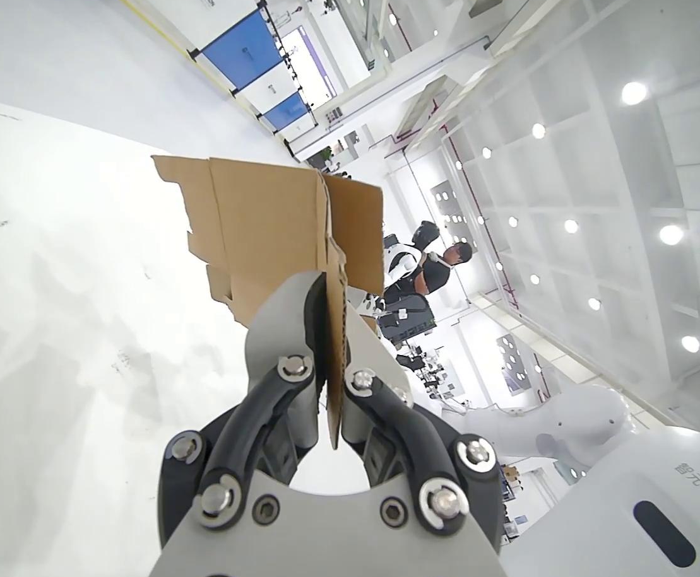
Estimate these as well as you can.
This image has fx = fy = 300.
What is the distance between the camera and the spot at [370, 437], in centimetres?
8.2 cm

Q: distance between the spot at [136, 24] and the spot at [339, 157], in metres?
5.493 m

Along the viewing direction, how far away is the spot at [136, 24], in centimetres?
249.3 cm

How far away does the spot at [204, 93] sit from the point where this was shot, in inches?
135.5 in

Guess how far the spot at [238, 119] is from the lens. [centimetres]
437.9 cm

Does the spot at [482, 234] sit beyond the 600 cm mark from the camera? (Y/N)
Y

